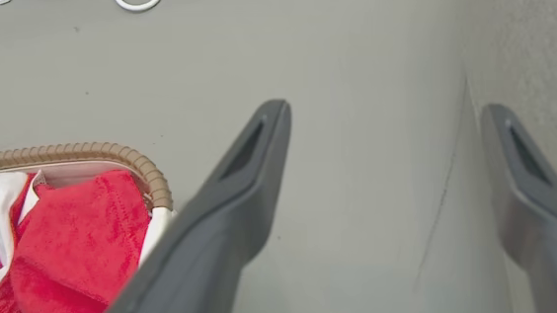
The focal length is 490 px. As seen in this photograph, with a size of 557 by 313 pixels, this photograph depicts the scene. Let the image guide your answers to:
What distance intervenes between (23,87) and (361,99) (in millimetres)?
423

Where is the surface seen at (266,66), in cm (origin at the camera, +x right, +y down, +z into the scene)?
(-1.4, -10.3, 56.1)

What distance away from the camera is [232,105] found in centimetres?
54.6

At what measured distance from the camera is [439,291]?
1.257 ft

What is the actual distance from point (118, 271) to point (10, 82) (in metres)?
0.445

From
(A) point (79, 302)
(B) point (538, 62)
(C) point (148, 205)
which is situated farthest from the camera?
(C) point (148, 205)

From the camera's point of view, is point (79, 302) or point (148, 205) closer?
point (79, 302)

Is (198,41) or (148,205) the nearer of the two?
(148,205)

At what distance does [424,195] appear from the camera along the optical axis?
1.399ft

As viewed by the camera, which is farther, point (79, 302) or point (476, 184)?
point (476, 184)

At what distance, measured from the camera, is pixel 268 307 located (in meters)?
0.424

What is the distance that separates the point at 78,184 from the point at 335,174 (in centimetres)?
21.2

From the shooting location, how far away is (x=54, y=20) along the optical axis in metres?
0.712

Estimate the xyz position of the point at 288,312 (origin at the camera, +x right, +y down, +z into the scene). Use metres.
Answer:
(0.010, 0.126, 0.417)

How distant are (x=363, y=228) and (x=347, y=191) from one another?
4.0cm

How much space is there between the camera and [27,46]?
69.7 cm

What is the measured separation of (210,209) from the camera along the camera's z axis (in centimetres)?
8.2

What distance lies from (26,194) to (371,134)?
0.281 meters

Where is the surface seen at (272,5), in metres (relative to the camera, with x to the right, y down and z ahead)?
(-0.010, -0.192, 0.612)

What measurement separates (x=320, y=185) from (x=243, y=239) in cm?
38.1

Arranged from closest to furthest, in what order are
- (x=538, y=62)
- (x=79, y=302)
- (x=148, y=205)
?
1. (x=538, y=62)
2. (x=79, y=302)
3. (x=148, y=205)

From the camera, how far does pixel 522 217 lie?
0.239 ft

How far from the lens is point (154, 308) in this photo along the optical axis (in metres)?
0.070
